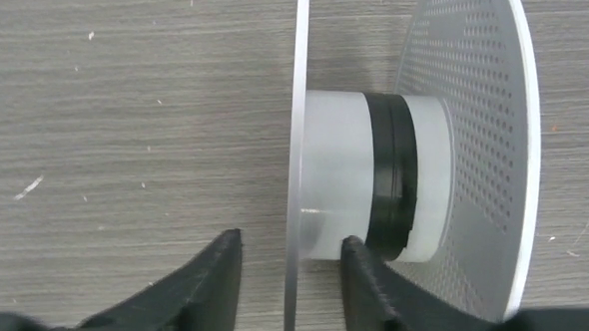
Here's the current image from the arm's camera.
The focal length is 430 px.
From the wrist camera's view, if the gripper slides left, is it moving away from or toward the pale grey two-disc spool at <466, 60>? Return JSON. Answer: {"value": "away from"}
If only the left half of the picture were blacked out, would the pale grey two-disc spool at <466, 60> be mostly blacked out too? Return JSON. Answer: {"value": "no"}
